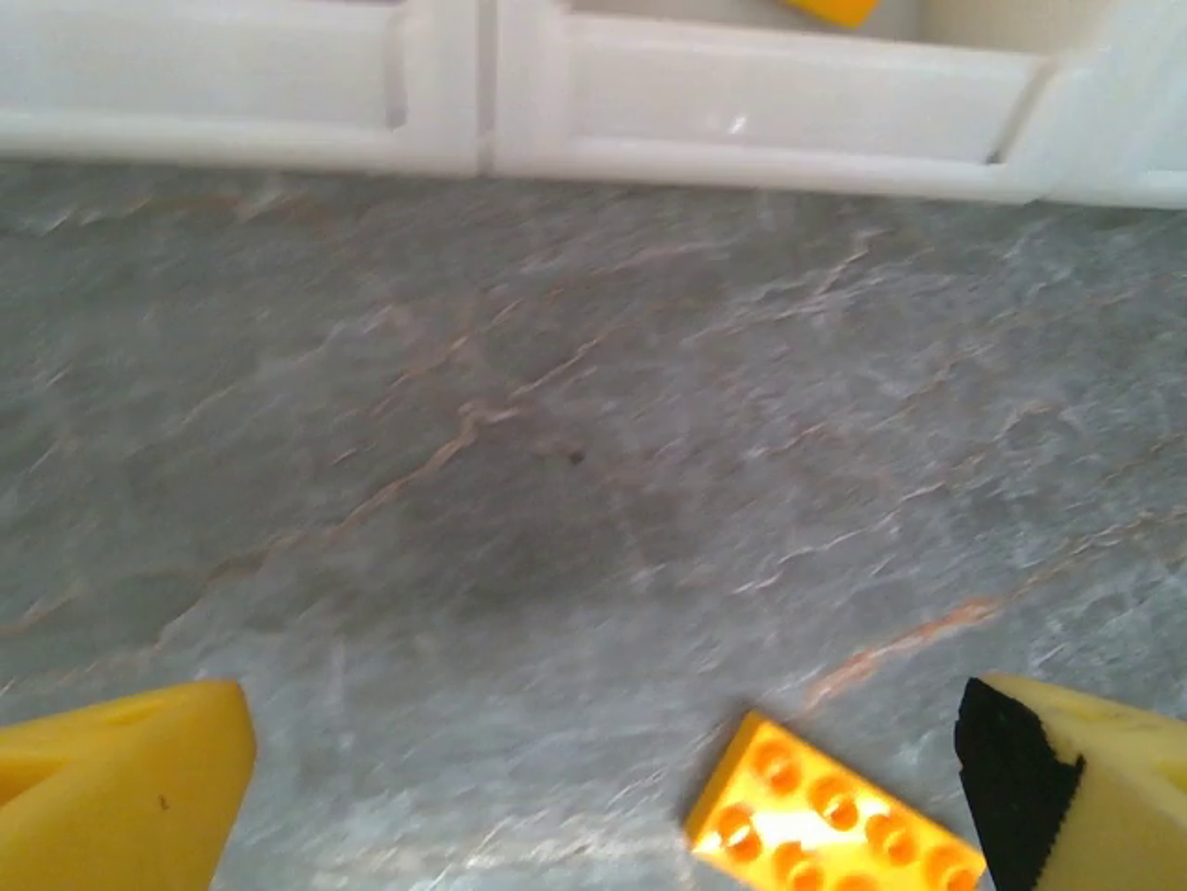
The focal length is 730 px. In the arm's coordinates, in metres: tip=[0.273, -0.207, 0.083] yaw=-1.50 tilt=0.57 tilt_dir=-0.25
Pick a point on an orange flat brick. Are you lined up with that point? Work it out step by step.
Orange flat brick: at (837, 830)
Where the gripper would land: (534, 630)
Error right in the image ~ 0.064 m
Error up in the image ~ -0.044 m
Image right, in the arm's axes = (cos(yaw), sin(yaw)) = (cos(-1.50), sin(-1.50)) = (0.071, -0.997)
Image up, in the arm's axes = (-sin(yaw), cos(yaw)) = (0.997, 0.071)
Move = error right * image right + error up * image up = 0.064 * (0.071, -0.997) + (-0.044) * (0.997, 0.071) = (-0.039, -0.067) m
Target = tip + move = (0.273, -0.207) + (-0.039, -0.067) = (0.234, -0.274) m
Distance to move = sqrt((-0.039)**2 + (-0.067)**2) = 0.078 m
Lined up (within 0.02 m)? 0.078 >= 0.02, so no
